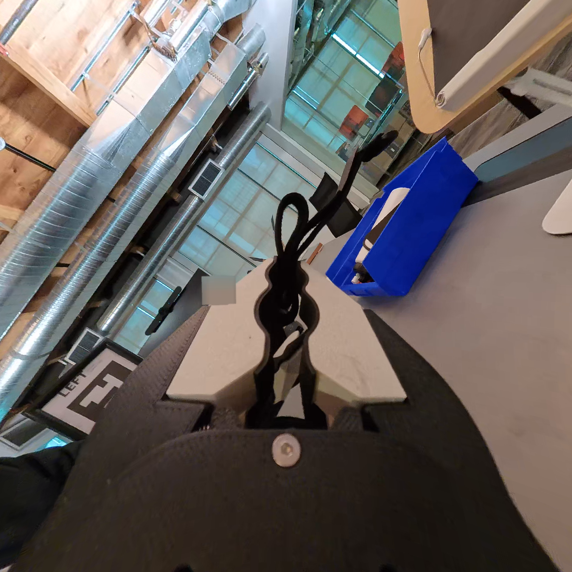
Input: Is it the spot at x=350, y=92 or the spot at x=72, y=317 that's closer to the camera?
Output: the spot at x=72, y=317
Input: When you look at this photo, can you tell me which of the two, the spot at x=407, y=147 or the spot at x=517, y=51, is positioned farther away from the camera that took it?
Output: the spot at x=407, y=147
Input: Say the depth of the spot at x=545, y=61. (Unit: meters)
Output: 2.07m
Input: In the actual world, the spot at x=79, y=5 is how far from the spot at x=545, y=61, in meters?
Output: 3.97m
